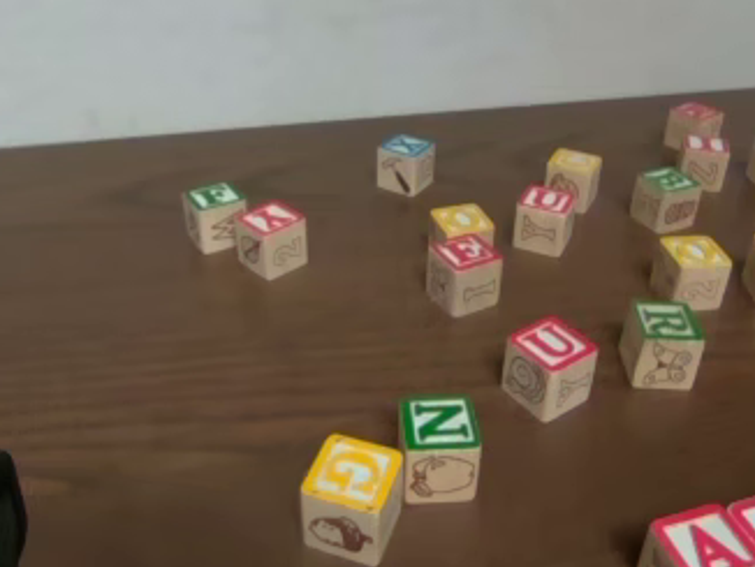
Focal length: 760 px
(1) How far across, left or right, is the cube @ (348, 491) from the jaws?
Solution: left by 13mm
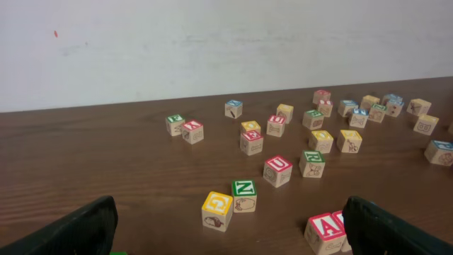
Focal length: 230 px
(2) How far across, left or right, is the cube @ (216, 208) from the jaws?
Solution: left by 13mm
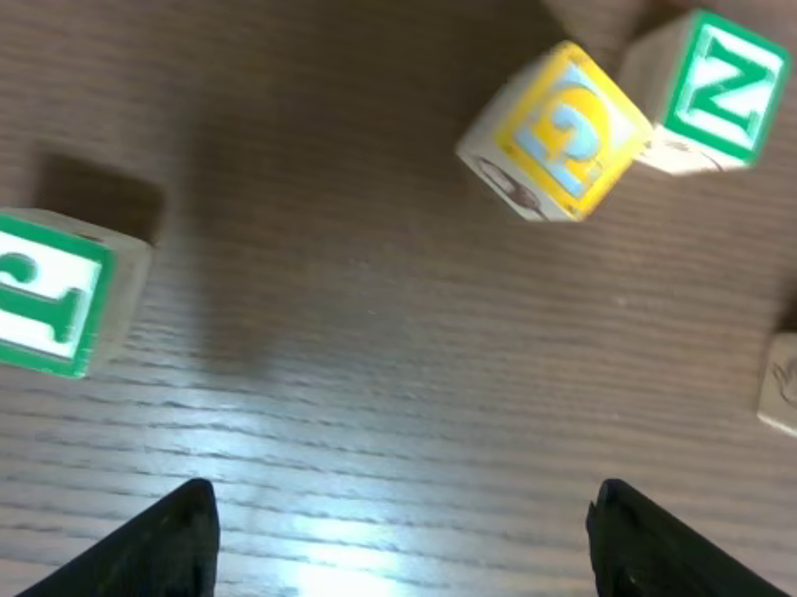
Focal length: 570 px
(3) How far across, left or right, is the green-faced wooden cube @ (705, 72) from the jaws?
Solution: right by 75mm
